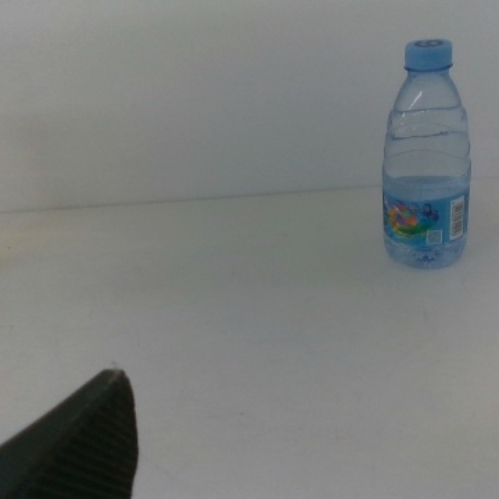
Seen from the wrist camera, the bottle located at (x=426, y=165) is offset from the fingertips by nine centimetres right.
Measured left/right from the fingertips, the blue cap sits nine centimetres right.
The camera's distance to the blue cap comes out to forty-three centimetres.
